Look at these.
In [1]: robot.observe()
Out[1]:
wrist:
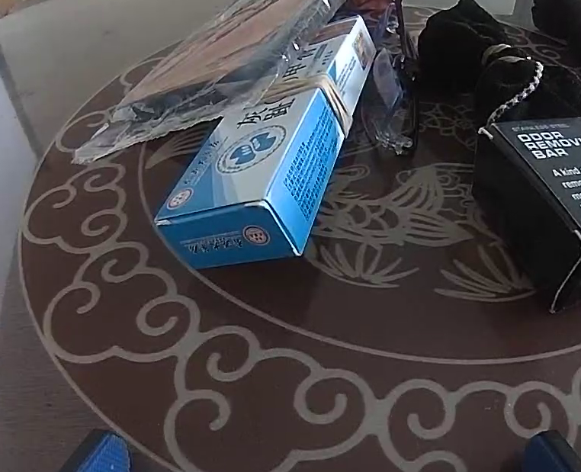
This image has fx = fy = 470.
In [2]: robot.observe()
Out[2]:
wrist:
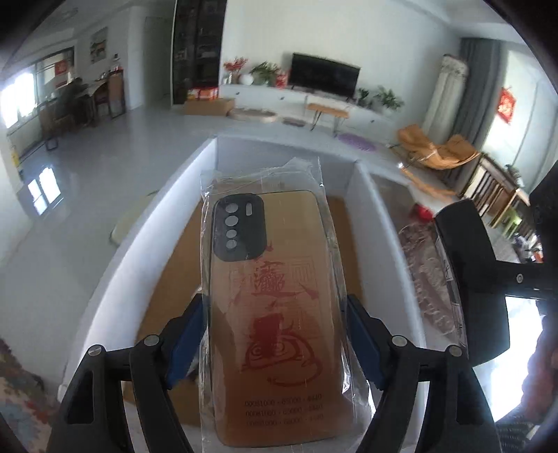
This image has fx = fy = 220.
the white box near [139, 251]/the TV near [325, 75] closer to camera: white box
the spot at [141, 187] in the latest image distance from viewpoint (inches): 45.1
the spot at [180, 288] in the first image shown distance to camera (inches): 5.4
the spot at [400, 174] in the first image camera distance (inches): 6.5
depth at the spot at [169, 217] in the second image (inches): 9.9
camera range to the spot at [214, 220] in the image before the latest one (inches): 5.0
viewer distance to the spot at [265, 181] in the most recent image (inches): 5.7
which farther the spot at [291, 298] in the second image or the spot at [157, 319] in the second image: spot at [157, 319] in the second image
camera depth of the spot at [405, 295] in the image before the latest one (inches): 5.1
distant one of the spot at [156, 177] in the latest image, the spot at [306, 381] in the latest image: spot at [156, 177] in the latest image
